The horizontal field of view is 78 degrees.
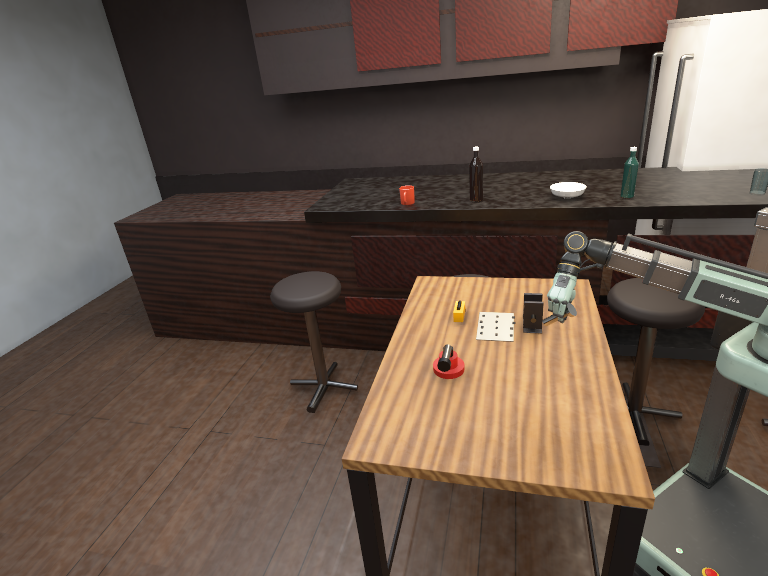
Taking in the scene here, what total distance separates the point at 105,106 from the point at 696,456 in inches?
210.45

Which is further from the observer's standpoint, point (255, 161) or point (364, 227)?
point (255, 161)

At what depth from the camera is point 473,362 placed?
167.8 centimetres

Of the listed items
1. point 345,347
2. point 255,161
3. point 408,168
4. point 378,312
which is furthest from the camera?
point 255,161

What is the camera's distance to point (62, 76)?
411.7 centimetres

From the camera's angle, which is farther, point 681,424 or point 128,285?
point 128,285

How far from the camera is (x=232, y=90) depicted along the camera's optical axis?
4.576 m

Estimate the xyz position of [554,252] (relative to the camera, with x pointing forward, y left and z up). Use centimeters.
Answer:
(262.7, -95.3, 19.8)

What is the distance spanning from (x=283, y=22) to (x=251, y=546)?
373.9 centimetres

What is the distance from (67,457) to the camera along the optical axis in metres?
2.608

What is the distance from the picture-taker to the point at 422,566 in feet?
6.135

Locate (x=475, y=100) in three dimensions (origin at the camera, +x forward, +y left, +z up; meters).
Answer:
(4.093, -0.797, 1.633)

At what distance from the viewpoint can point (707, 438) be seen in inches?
67.63

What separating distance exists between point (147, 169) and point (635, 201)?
477.5cm

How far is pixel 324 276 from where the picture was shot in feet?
8.752

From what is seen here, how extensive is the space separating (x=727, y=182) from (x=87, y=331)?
4658mm

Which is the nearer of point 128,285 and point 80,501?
point 80,501

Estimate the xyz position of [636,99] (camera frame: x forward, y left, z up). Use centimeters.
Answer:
(380.1, -204.2, 152.5)

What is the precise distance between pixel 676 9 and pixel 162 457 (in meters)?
4.263

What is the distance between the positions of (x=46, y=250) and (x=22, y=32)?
5.735ft

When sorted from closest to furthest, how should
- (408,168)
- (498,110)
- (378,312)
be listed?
1. (378,312)
2. (498,110)
3. (408,168)

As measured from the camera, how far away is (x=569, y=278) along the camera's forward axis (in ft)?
4.606

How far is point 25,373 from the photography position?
342.5 centimetres
